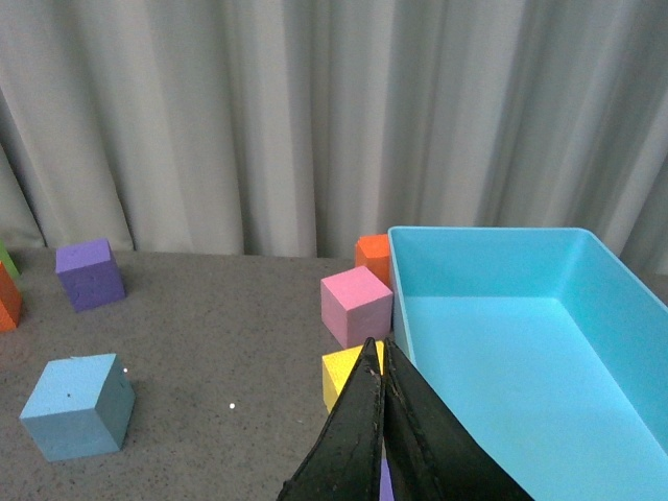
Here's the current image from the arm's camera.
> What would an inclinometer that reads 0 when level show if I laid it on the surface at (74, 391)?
approx. 2°
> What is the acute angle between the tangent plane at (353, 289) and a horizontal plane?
approx. 1°
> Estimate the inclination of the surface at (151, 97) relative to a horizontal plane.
approx. 90°
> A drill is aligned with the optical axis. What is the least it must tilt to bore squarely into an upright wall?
approx. 32°
